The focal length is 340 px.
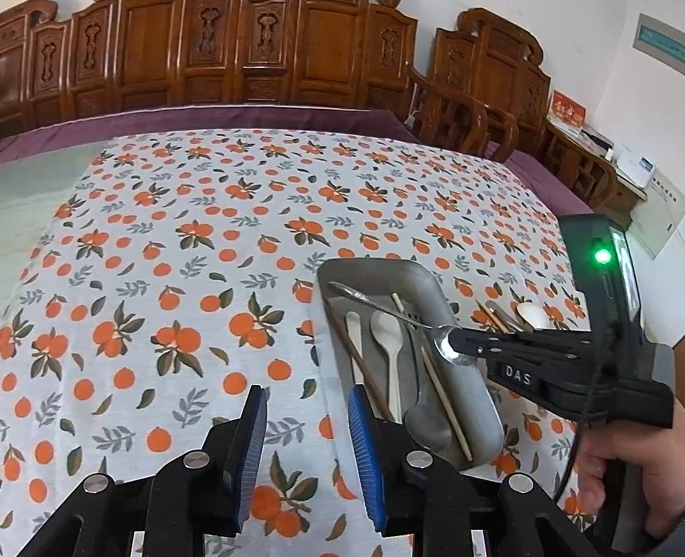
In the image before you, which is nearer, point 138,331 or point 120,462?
point 120,462

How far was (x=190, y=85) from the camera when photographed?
106.2cm

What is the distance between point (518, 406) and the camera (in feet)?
1.015

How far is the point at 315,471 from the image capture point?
0.229 m

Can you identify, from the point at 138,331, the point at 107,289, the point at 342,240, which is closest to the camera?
the point at 138,331

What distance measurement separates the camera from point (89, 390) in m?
0.224

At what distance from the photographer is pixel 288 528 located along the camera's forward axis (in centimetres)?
19.3

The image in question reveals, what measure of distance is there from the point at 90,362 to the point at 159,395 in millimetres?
82

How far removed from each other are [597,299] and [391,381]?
0.192m

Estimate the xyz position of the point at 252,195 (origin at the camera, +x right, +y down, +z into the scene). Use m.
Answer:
(-0.129, -0.123, 0.474)

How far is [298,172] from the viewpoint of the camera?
55.1 cm

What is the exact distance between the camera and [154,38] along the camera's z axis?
914 mm

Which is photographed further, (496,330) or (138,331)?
(496,330)

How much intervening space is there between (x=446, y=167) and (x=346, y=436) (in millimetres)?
640

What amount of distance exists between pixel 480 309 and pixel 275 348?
0.841ft

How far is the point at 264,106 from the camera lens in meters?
1.127

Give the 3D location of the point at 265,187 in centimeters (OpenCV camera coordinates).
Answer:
(-11.4, -14.0, 49.7)

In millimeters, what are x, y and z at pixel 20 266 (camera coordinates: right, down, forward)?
(-414, -29, 293)

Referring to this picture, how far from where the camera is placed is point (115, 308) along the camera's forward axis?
291 millimetres

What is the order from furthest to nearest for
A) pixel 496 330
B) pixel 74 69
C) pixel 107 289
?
pixel 74 69 → pixel 496 330 → pixel 107 289

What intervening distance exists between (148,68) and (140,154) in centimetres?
82.0

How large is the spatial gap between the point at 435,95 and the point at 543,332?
42.54 inches

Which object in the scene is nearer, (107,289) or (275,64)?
(107,289)
